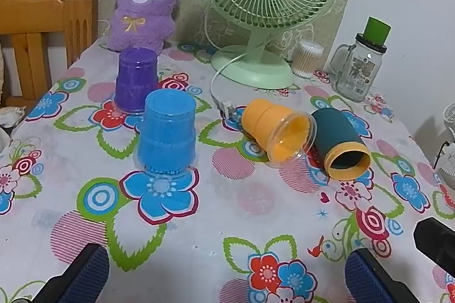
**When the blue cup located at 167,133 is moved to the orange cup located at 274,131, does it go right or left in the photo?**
Right.

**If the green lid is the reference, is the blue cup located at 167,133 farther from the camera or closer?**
Closer.

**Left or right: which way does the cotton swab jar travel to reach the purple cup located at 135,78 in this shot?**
Left.

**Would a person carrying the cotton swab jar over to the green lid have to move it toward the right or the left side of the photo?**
Right.

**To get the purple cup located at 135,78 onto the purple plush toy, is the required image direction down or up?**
Up.

